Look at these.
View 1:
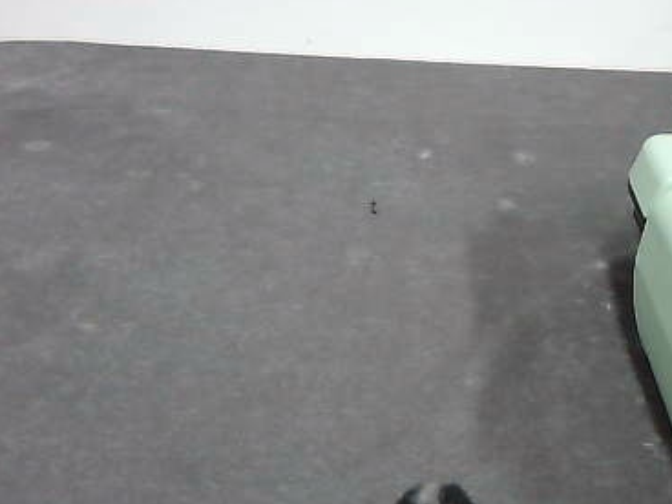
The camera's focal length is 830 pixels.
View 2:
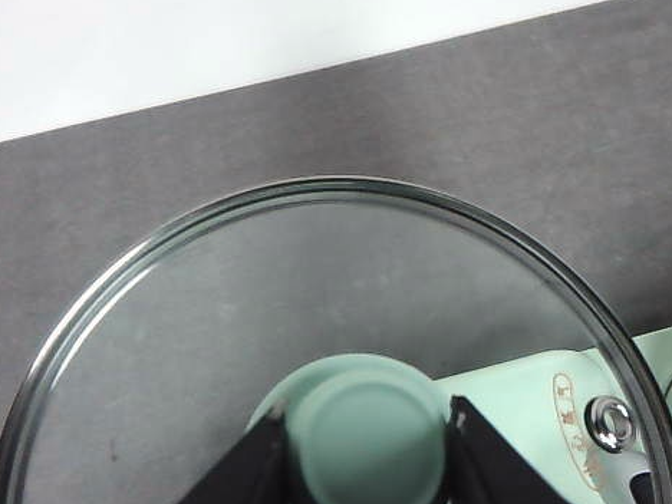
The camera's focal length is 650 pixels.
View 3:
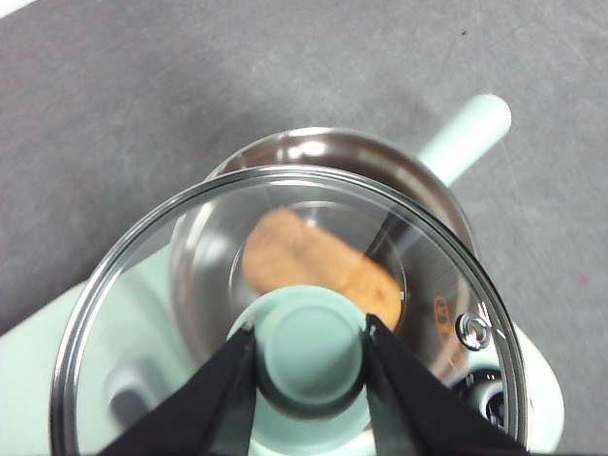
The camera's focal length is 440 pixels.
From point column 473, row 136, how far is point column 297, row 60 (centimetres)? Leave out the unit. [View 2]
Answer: 16.6
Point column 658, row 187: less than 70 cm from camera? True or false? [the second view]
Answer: true
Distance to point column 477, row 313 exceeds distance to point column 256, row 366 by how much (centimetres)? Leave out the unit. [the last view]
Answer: 4.7
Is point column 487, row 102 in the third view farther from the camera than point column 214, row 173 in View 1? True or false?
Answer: false
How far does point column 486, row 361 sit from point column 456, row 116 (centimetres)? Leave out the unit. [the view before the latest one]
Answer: 21.9
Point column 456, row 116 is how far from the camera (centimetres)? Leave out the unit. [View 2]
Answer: 54.4
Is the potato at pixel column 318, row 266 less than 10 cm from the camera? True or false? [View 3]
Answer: false
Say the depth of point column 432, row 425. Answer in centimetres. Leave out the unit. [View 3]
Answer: 7.3
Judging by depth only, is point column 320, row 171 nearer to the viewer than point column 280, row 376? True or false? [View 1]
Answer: false
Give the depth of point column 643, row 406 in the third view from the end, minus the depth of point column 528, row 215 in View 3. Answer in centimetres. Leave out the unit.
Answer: -7.3
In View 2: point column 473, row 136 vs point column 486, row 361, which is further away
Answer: point column 473, row 136
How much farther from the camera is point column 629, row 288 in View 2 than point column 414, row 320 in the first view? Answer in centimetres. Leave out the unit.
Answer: 10.0
